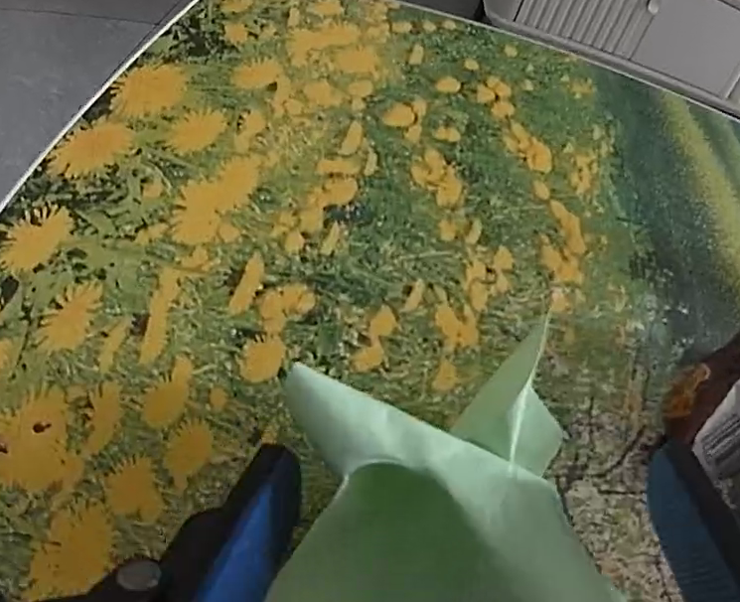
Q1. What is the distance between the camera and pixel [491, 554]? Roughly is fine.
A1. 4 inches

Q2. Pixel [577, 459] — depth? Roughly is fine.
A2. 6 inches

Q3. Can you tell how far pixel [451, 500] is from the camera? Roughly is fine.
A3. 4 inches

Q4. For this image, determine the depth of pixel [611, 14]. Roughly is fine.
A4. 45 inches

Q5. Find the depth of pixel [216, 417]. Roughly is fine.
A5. 6 inches

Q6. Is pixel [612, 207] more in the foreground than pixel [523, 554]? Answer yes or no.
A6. no

